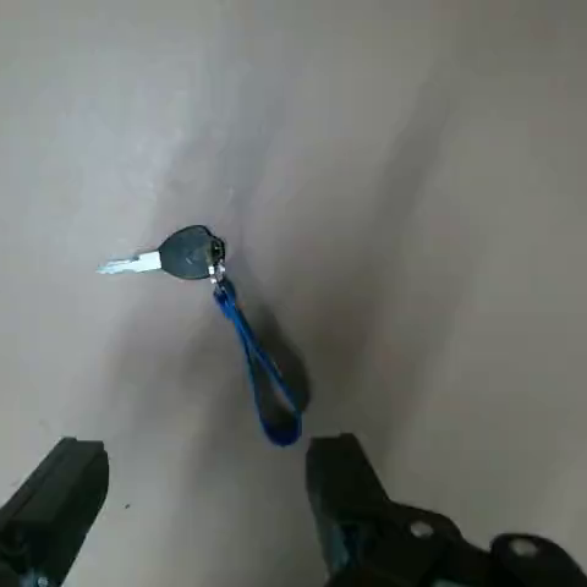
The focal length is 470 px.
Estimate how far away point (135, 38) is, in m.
0.231
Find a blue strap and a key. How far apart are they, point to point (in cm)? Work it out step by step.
Blue strap: pixel (281, 433), depth ≈ 26.9 cm
Key: pixel (190, 251), depth ≈ 24.6 cm
Gap across the image ≈ 11.3 cm
Depth gap = 26.9 − 24.6 = 2.3 cm
Straight-line distance = √(gap across the image² + depth gap²) = √(11.3² + 2.3²) = 11.5 cm
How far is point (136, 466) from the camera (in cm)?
26.9
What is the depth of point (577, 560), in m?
0.297
